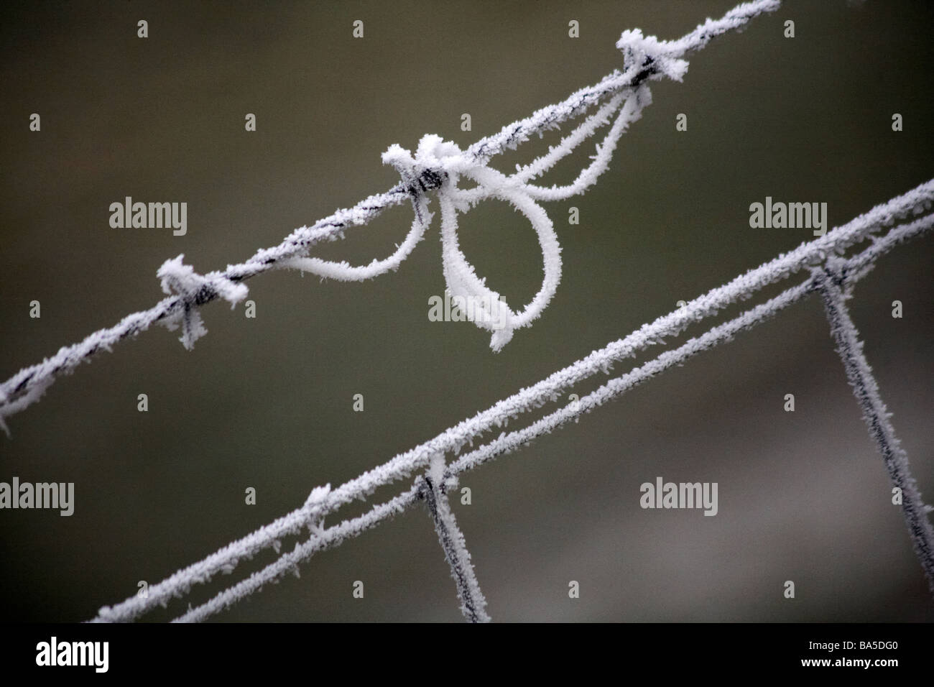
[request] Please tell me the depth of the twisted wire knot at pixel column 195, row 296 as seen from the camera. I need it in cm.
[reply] Around 24.3 centimeters.
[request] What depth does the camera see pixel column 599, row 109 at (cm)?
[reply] It's about 25.2 centimeters away.
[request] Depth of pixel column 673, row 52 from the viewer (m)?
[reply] It's 0.242 meters away.
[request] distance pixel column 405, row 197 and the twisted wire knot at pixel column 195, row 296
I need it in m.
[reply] I'd say 0.079 meters.
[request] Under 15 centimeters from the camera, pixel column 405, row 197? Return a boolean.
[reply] False
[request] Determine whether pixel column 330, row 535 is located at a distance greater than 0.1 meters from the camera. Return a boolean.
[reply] True
